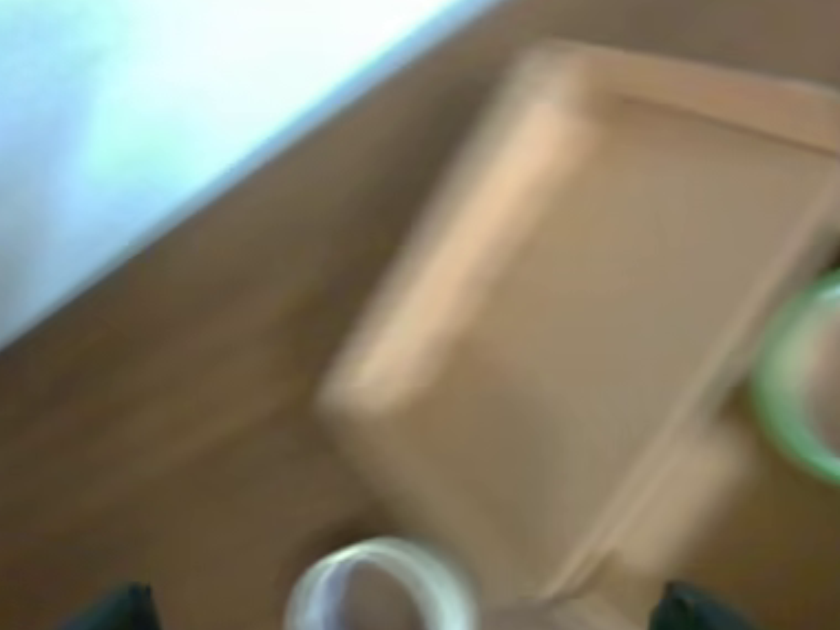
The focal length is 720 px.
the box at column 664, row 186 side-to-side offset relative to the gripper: Right 108 mm
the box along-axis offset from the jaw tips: 240 mm
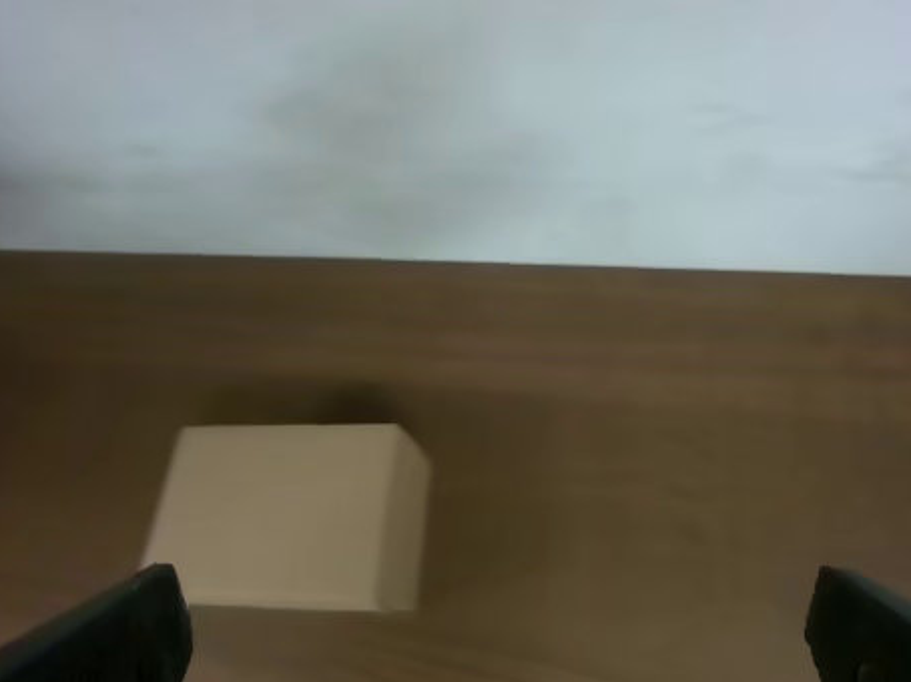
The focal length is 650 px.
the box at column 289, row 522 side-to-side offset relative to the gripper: Left 166 mm
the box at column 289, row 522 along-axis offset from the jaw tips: 327 mm
